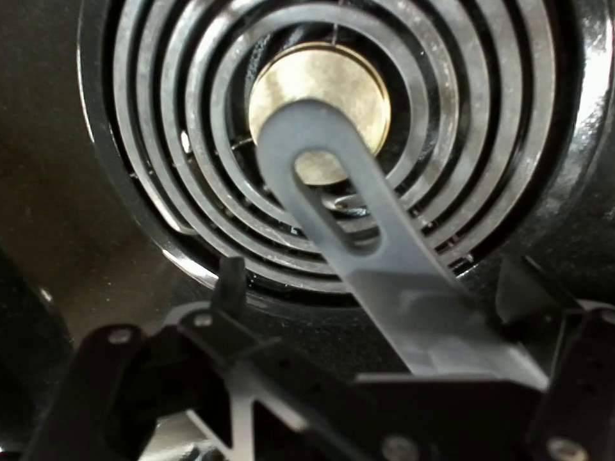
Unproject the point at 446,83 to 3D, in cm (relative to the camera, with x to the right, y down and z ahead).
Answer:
(5.6, -5.9, 19.2)

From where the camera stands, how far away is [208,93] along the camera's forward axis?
0.21 m

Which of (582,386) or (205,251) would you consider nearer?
(582,386)

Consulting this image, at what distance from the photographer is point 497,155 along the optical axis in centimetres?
20.5

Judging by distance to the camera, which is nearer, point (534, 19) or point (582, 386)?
point (582, 386)

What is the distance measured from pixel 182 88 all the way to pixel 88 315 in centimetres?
17.3

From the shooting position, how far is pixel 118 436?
80 millimetres

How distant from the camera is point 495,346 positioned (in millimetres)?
155

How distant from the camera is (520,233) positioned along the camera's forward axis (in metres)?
0.23

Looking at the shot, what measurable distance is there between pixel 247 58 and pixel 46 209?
0.15 metres

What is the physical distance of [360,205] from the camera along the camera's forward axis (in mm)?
222

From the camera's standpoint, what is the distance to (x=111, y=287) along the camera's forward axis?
287 mm

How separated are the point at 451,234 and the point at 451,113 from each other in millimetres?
58

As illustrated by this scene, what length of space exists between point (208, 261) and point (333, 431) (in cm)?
20.1

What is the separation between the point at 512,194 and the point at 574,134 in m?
0.03

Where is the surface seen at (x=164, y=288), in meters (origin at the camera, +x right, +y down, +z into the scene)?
(-0.087, 0.035, 0.282)

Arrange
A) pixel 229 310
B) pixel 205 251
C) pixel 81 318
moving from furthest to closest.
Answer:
pixel 81 318 → pixel 205 251 → pixel 229 310

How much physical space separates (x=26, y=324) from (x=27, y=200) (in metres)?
0.10

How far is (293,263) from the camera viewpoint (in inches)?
9.67

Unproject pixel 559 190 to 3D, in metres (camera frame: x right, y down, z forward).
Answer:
(0.111, -0.018, 0.213)

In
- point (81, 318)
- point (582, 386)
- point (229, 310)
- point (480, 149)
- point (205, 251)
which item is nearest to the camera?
point (582, 386)

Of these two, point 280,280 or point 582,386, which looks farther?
point 280,280

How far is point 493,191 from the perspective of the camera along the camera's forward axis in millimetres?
215
